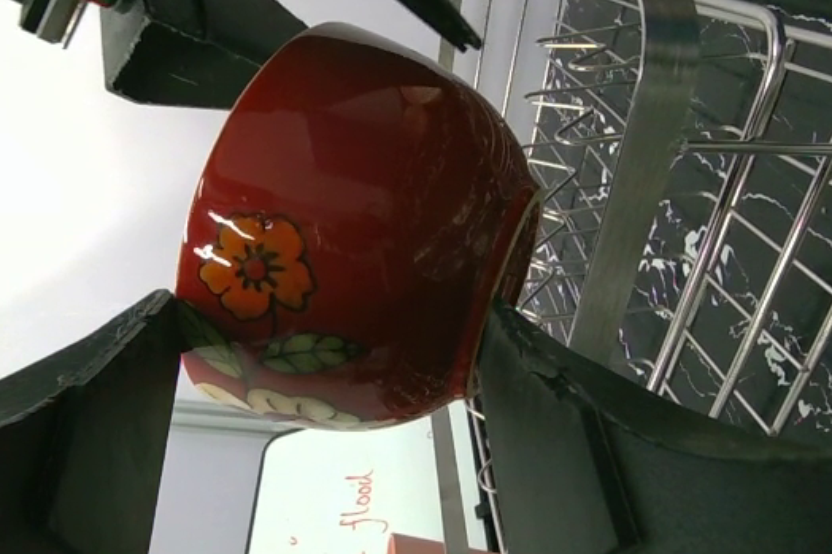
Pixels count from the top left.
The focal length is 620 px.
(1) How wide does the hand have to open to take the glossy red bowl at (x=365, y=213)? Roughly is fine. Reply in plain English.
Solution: The breadth of the glossy red bowl at (x=365, y=213) is about 8 centimeters.
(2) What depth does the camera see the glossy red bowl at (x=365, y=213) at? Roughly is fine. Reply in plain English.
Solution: The scene depth at the glossy red bowl at (x=365, y=213) is 13 centimeters.
